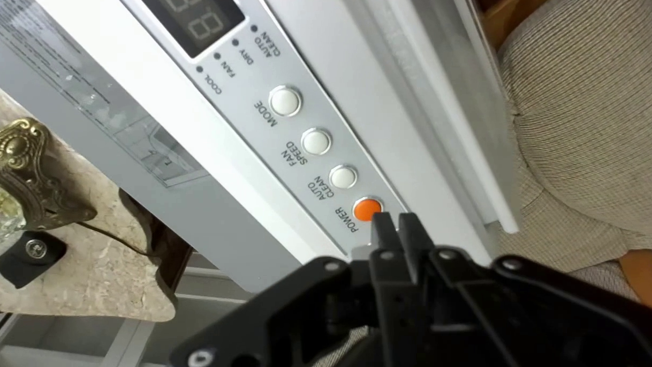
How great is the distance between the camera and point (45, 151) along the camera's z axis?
1.715 feet

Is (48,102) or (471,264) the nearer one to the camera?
(471,264)

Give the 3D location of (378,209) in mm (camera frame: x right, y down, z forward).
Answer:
(29, 14, 218)

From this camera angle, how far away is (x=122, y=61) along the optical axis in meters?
0.165

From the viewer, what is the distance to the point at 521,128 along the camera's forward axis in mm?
604

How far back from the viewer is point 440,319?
4.92 inches

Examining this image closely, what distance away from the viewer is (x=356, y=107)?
0.606 feet

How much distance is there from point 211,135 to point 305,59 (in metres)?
0.058

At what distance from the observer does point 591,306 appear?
0.100m

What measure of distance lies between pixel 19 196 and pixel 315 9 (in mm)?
544

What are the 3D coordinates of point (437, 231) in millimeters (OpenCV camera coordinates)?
(66, 28, 234)

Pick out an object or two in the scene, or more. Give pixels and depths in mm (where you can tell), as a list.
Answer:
- lettering (346, 221): 222 mm
- orange power button (366, 209)

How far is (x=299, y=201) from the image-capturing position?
0.699ft

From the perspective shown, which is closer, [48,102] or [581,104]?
[48,102]

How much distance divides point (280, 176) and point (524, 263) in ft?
0.399

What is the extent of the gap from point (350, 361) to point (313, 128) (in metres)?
0.123

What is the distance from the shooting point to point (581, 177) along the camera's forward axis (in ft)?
2.042

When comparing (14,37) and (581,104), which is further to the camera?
(581,104)
